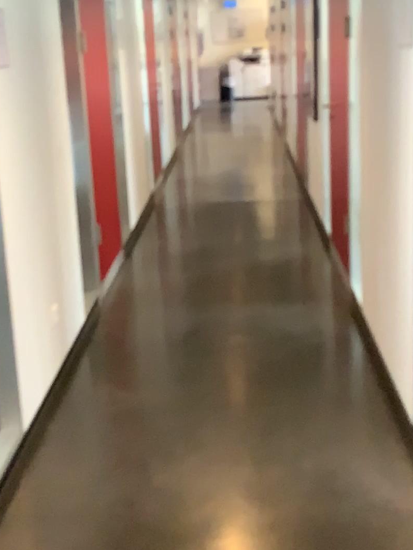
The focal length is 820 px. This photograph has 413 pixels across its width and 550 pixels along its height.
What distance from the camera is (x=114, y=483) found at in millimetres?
3012

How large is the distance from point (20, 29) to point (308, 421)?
6.60 feet

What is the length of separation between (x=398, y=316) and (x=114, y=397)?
4.22 ft

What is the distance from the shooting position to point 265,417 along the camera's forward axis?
3.46 metres

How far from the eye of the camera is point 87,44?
15.7ft

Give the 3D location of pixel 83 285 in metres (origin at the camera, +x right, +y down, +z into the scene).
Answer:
(-0.71, 0.06, 4.74)

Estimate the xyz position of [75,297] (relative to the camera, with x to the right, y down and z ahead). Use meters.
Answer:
(-0.72, 0.12, 4.50)

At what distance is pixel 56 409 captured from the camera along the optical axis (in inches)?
141

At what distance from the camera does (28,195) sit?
11.4 ft

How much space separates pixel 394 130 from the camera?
3.32m

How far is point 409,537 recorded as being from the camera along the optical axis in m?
2.65

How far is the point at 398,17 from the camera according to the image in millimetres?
3142

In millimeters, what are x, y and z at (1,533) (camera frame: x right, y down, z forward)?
(-668, 841, 2742)

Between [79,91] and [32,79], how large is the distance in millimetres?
1131

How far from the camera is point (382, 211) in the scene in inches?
147
